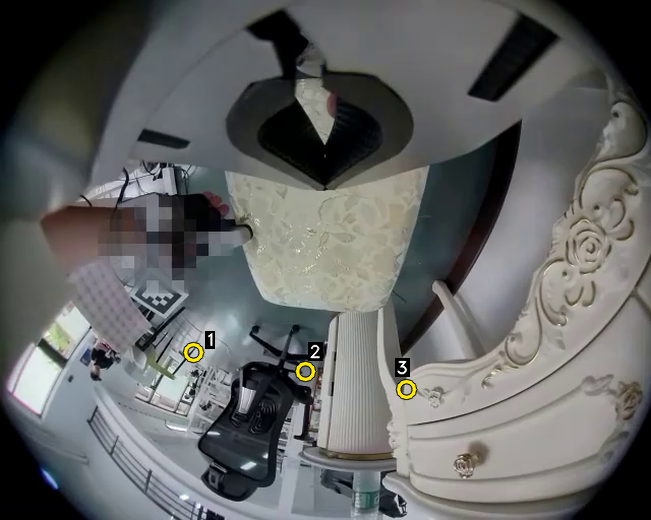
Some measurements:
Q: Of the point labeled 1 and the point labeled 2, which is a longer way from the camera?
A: point labeled 1
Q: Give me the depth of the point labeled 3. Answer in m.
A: 0.22
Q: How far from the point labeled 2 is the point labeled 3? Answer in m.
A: 1.76
